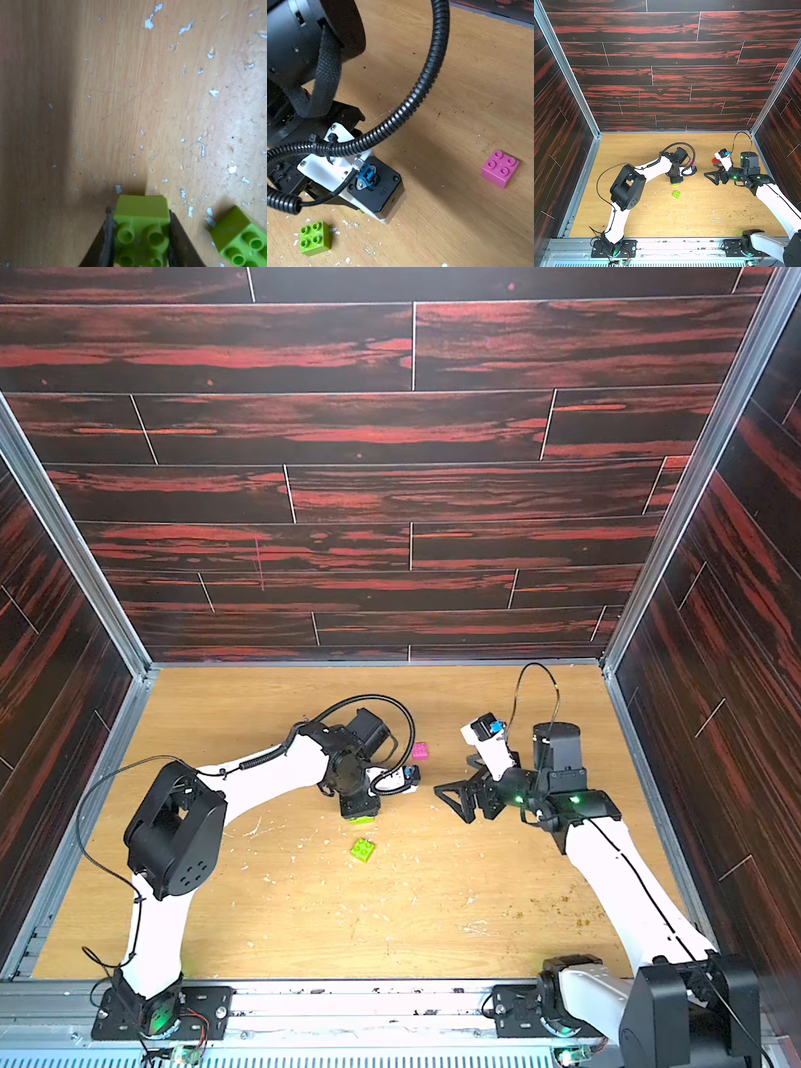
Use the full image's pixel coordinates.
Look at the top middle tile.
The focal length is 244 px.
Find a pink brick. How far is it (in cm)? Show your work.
Location: (499, 168)
Edge pixels: (491, 181), (507, 154)
Span in the image = √((507 − 491)² + (181 − 154)²) = 31 px
Actual span ≈ 3.7 cm
Distance from the camera = focal length × actual span / span in the image = 244 × 3.7 / 31 = 29.1 cm
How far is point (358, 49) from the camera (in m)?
0.160
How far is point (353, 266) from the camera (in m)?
0.293
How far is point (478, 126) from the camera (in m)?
0.355
